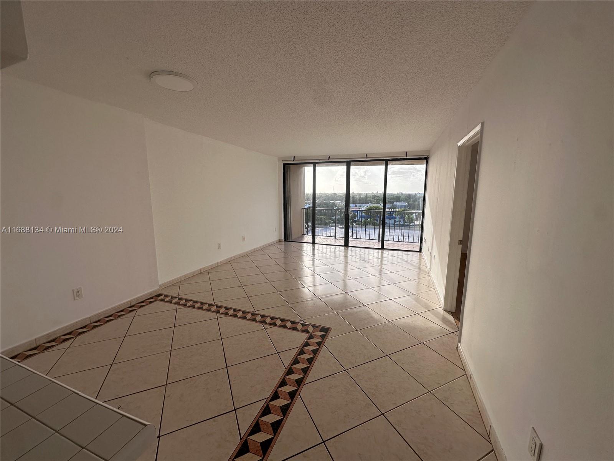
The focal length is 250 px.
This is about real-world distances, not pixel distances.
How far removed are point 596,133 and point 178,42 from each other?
2.01 meters

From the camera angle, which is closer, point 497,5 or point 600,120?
point 600,120

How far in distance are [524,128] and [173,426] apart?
2.47 m

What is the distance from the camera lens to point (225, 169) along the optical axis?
4645 millimetres

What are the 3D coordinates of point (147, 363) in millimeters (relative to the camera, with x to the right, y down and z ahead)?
(-1269, 1059, 1964)

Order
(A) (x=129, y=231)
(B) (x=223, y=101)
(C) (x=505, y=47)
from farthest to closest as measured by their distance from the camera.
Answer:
(A) (x=129, y=231) → (B) (x=223, y=101) → (C) (x=505, y=47)

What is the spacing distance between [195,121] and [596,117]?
3.49 metres

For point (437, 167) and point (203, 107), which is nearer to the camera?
point (203, 107)

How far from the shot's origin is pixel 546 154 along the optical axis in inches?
40.1

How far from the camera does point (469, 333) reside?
74.9 inches

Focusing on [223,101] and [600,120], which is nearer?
[600,120]

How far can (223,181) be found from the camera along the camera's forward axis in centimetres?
460

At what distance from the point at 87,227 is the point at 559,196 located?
3553 millimetres

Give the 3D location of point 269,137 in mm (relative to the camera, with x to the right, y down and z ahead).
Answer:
(-615, -1530, 4055)

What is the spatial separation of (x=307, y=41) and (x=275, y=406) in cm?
226

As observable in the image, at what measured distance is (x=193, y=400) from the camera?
5.32 ft

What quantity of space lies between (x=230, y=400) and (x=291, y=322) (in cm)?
104

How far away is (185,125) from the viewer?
3.39 m

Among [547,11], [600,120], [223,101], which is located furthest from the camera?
[223,101]

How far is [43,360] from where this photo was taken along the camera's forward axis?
1991mm

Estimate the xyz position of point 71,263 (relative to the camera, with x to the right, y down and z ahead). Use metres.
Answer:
(-2.29, 0.32, 2.40)

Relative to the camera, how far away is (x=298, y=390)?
170 centimetres

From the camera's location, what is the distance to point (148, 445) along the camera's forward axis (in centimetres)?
51
